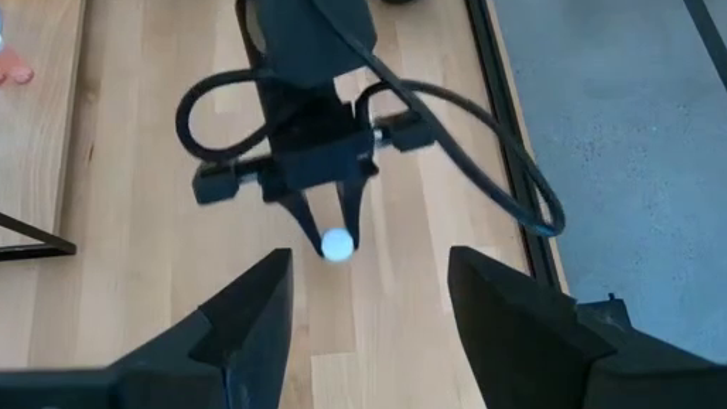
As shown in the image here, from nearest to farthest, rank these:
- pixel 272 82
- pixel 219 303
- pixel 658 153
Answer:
pixel 219 303 < pixel 272 82 < pixel 658 153

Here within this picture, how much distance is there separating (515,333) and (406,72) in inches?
20.98

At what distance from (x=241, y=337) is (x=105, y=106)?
0.568 m

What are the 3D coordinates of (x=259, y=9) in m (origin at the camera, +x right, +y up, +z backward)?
(-0.052, 0.097, -0.221)

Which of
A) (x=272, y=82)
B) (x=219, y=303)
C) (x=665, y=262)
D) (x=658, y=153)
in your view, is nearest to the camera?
(x=219, y=303)

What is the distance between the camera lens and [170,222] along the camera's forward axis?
1.605 ft

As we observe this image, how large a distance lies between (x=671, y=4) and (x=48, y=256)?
2.157m

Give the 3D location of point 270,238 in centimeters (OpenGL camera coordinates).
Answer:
(-10.3, -3.7, -49.4)

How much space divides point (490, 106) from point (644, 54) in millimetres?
1471

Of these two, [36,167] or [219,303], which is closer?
[219,303]

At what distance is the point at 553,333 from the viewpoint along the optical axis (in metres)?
0.068

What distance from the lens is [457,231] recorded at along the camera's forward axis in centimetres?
51.4

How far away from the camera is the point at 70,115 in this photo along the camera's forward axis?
0.481 m

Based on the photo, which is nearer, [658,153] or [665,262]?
[665,262]

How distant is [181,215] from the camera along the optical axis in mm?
493

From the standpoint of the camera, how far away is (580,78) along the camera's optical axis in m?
1.633

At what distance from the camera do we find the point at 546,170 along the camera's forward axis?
1506 millimetres

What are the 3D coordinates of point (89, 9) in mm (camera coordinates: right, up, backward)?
(-365, 260, -571)

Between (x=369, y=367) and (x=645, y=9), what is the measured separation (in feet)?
6.246

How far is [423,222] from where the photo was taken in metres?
0.514

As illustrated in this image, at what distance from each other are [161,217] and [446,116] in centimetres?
35.3

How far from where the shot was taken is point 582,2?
5.737ft

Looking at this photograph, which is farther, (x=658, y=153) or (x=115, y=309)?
(x=658, y=153)
